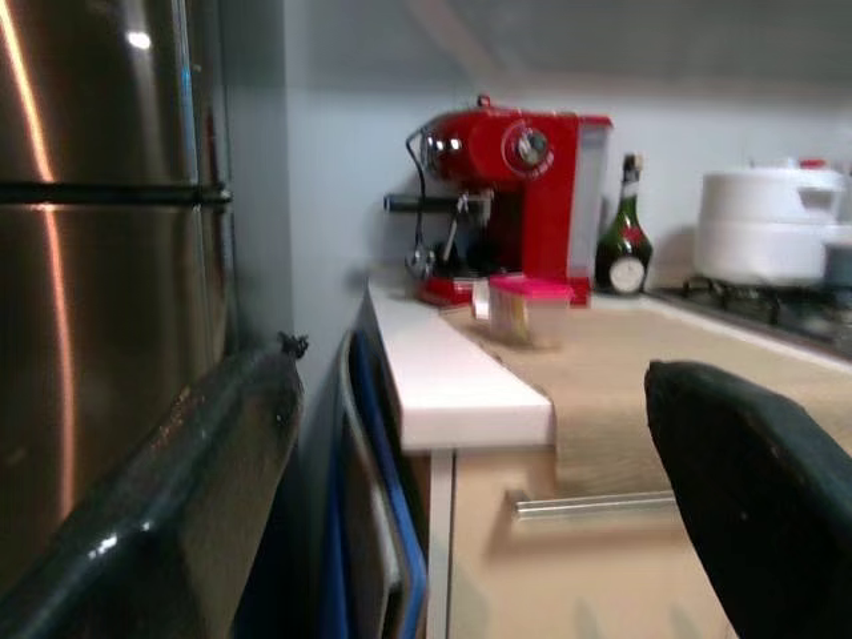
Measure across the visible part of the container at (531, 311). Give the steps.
Real size ≈ 8.3 cm
Edges: (489, 304), (567, 317)
Size in the image = √((567 - 489)² + (317 - 304)²) = 79 px
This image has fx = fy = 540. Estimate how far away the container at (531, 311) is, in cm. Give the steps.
Depth = focal length · real size / size in the image = 540 · 8.3 / 79 = 56.7 cm
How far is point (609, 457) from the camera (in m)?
0.421
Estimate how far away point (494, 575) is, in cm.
46.2
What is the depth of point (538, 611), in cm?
47.9
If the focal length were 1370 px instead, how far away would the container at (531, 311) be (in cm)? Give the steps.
Depth = focal length · real size / size in the image = 1370 · 8.3 / 79 = 143.9 cm
